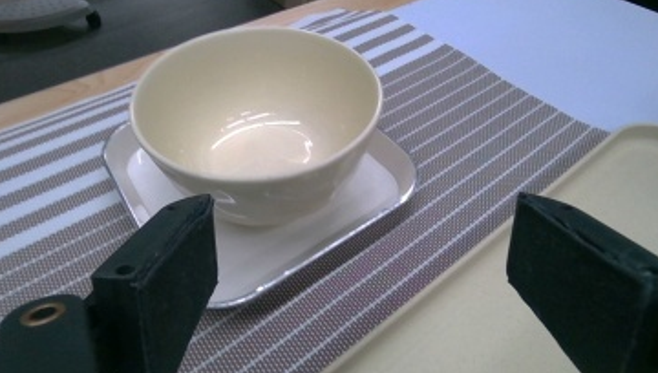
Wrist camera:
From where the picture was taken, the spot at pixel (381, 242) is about 219 mm away.
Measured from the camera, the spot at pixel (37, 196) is 232 mm away.
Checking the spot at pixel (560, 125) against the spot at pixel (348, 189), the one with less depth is the spot at pixel (348, 189).
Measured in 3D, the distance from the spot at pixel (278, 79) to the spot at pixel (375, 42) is 147 mm.
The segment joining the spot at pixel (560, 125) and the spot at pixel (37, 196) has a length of 351 mm.
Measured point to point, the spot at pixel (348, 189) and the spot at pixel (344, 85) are 60 mm apart.
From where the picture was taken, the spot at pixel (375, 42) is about 355 mm away.
